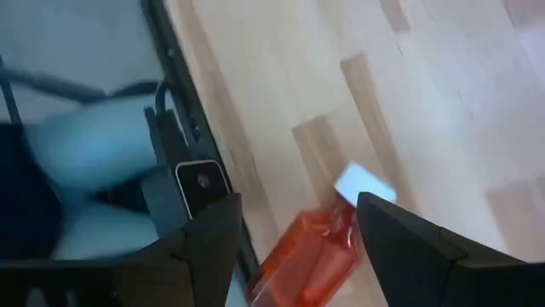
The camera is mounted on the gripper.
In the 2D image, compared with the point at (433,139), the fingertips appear lower.
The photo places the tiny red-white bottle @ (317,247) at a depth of 171 millimetres.
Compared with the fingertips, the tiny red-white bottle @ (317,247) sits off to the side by 16 millimetres right.
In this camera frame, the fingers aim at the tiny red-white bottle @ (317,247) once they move down.
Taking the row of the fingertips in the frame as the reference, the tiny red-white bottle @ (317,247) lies below it.
